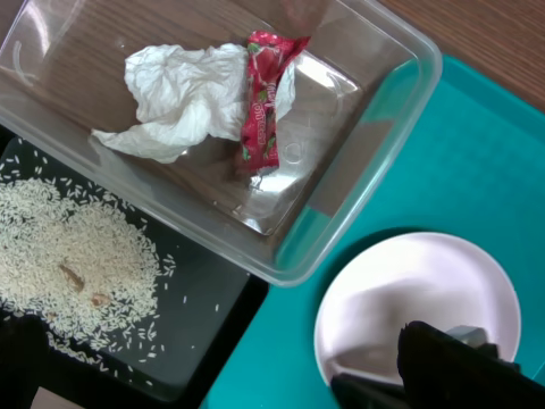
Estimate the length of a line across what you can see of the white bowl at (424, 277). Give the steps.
Physical size ≈ 18.5 cm
Edges: (315, 326), (512, 286)
Apparent size = √((512 - 315)² + (326 - 286)²) = 201 px
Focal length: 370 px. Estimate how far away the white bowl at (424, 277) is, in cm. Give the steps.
Depth = focal length × physical size / apparent size = 370 × 18.5 / 201 = 34.1 cm
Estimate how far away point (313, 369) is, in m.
0.355
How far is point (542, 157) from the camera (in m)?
0.335
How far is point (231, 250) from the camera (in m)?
0.247
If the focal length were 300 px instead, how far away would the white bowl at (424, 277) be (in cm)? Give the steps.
Depth = focal length × physical size / apparent size = 300 × 18.5 / 201 = 27.6 cm
